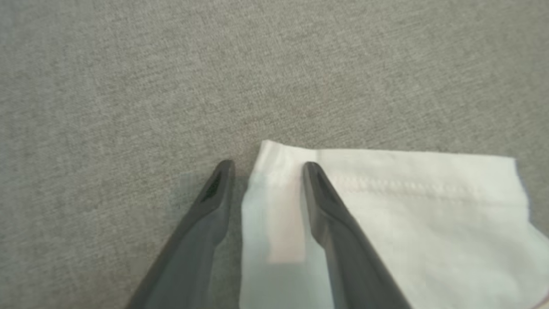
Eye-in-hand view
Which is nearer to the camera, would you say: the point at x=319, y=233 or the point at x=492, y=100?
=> the point at x=319, y=233
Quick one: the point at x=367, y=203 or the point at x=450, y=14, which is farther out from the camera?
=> the point at x=450, y=14
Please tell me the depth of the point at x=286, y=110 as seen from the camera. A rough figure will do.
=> 10cm
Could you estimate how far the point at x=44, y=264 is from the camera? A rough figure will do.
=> 8cm
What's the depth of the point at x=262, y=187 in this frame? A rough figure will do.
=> 10cm
